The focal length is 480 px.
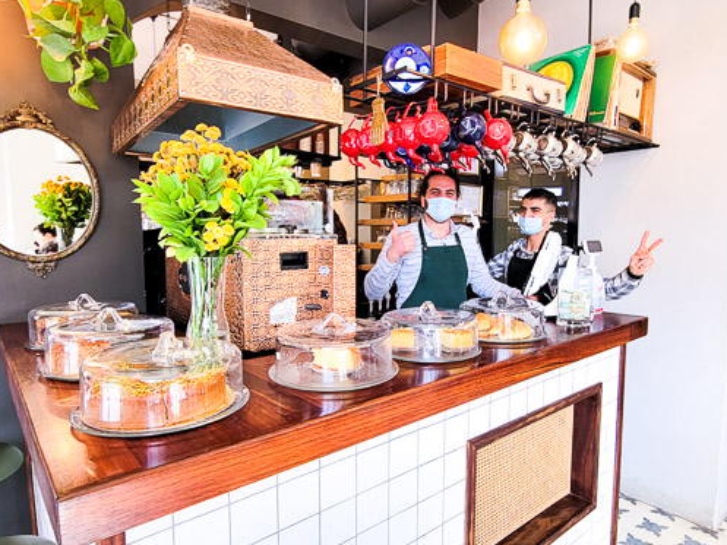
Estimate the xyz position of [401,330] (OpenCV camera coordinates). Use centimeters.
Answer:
(12, 18, 143)

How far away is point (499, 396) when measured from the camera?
1.48 m

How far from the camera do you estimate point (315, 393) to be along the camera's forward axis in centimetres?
110

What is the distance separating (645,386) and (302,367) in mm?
2556

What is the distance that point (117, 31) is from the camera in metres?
1.63

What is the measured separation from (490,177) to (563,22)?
1.14m

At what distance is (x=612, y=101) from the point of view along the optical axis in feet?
7.74

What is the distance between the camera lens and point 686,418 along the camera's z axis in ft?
8.73

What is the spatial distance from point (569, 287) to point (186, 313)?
1.49m

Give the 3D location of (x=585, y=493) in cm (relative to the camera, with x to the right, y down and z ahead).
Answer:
(94, 93, 195)

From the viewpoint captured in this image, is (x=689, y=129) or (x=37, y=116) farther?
(x=689, y=129)

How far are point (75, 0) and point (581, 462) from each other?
240cm

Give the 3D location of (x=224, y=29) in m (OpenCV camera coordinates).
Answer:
(-0.41, -0.73, 1.49)

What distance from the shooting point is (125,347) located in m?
1.10

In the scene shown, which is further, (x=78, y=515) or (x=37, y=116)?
(x=37, y=116)

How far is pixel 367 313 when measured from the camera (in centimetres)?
307

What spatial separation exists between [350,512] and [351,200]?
454 centimetres

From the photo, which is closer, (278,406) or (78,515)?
(78,515)

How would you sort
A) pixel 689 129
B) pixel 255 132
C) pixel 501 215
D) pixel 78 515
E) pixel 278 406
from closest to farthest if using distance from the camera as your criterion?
pixel 78 515 → pixel 278 406 → pixel 255 132 → pixel 689 129 → pixel 501 215

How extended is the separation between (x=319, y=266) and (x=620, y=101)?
1.97m

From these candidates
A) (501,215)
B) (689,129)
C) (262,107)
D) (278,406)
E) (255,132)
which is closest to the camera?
(278,406)

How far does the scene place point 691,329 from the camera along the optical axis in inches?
104

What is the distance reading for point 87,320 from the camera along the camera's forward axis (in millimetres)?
1440
